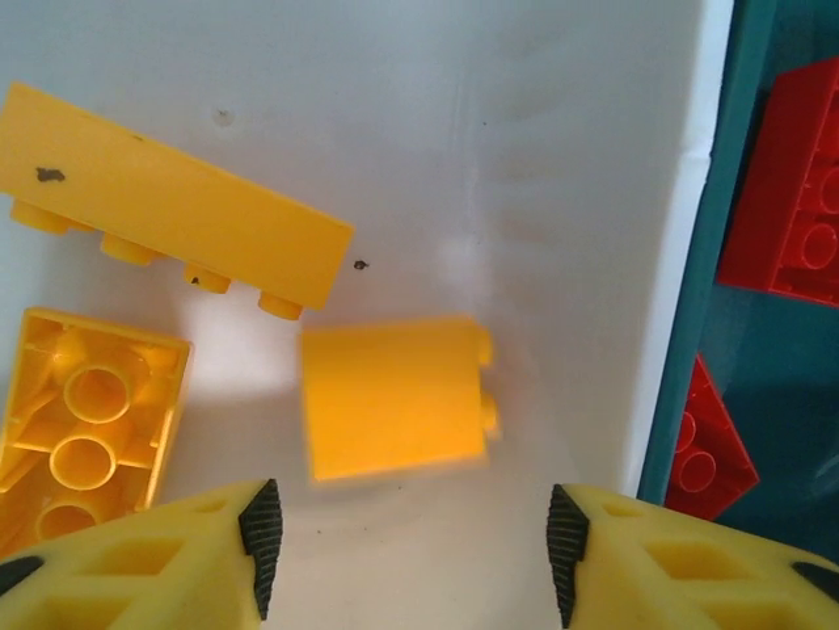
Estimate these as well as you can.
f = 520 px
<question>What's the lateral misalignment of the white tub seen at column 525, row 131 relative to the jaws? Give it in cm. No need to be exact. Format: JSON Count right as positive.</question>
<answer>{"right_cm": 3}</answer>
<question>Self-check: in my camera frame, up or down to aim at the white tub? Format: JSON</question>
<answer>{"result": "up"}</answer>
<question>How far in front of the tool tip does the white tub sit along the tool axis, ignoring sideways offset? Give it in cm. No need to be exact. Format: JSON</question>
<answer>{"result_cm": 7}</answer>
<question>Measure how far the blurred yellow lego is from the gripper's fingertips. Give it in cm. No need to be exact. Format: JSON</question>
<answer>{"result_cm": 3}</answer>
